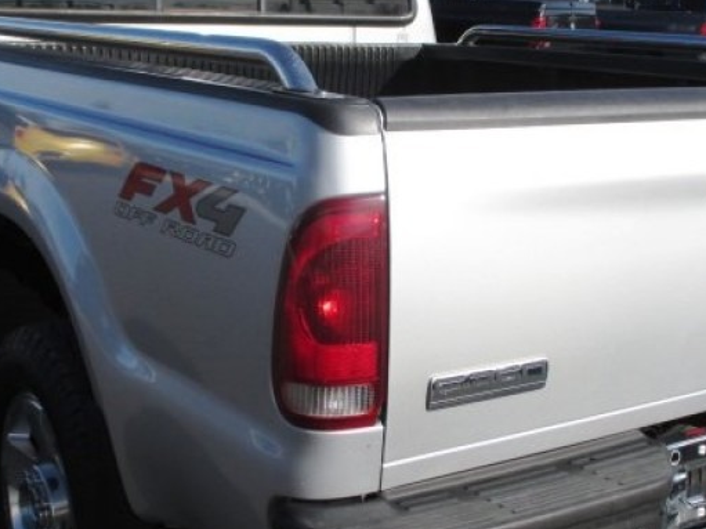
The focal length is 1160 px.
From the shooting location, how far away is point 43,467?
9.15 ft

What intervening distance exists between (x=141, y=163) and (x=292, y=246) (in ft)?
1.72

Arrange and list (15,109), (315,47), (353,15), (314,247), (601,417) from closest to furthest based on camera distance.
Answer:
(314,247) → (601,417) → (15,109) → (315,47) → (353,15)

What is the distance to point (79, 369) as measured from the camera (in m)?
2.65

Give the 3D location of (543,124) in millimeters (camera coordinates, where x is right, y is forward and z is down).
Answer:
(348, 2105, -255)

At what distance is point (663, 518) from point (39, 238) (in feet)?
4.98

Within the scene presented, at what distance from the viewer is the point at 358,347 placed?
6.52 feet

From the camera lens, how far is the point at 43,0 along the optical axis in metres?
4.03

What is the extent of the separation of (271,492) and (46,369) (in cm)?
85

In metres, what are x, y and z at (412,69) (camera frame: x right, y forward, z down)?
(0.23, 4.42, -0.75)

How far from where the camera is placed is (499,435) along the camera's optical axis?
2.17 metres

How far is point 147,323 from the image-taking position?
2328 millimetres

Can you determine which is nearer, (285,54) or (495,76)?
(285,54)

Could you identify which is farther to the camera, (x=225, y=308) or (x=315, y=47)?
(x=315, y=47)

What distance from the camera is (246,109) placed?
208 cm

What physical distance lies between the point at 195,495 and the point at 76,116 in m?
0.91

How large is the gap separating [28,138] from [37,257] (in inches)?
16.6

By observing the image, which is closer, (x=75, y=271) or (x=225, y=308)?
(x=225, y=308)

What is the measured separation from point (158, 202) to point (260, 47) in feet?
1.21

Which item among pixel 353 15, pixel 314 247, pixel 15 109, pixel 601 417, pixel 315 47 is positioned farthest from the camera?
pixel 353 15

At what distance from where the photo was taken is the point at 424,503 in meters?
2.09

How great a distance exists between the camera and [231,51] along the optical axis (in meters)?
2.32

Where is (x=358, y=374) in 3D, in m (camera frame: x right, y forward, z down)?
(0.01, 2.00, 0.19)
